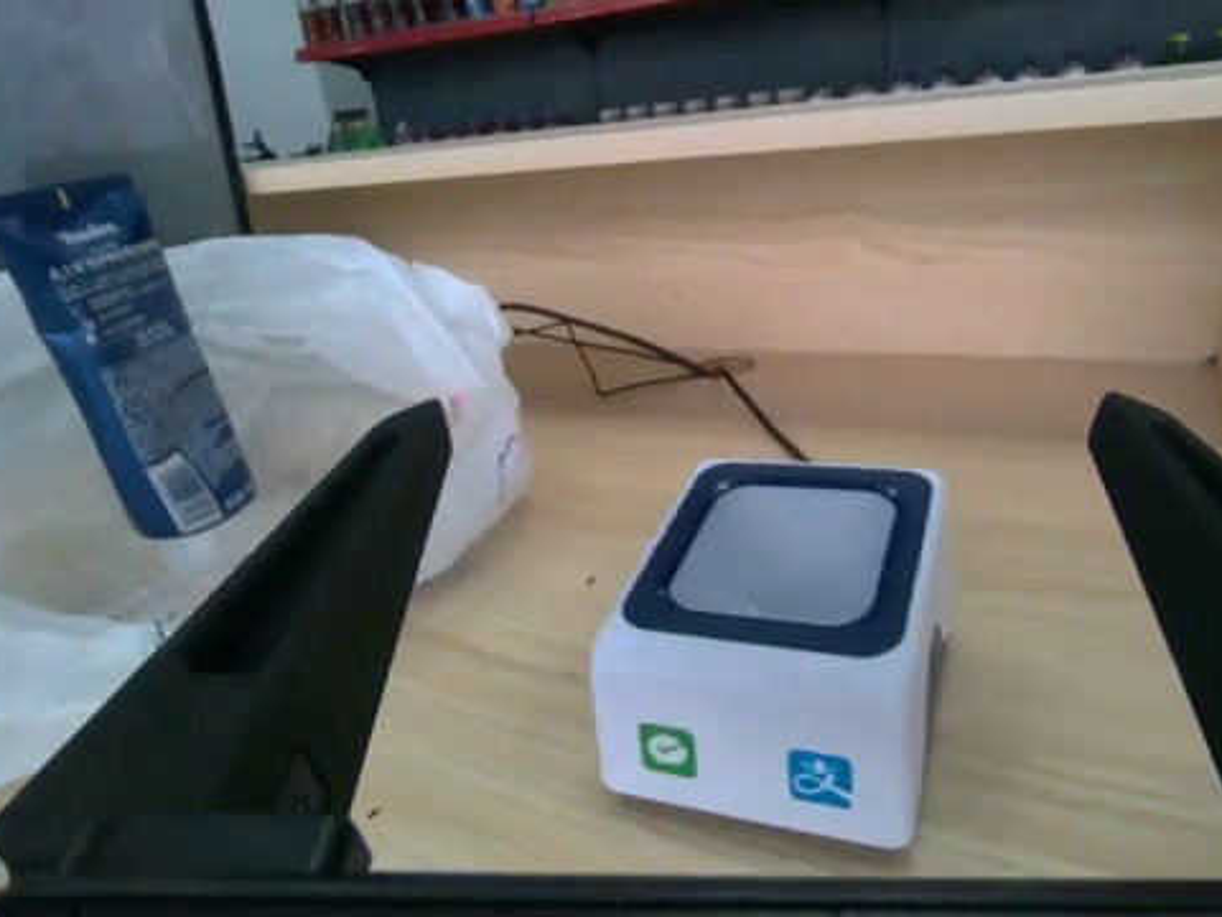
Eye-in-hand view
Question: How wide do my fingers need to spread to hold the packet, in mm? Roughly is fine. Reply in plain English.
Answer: Something like 65 mm.

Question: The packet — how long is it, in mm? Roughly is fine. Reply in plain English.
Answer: I'd say 164 mm.

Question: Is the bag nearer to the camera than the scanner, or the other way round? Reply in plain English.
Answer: The scanner is the nearer one.

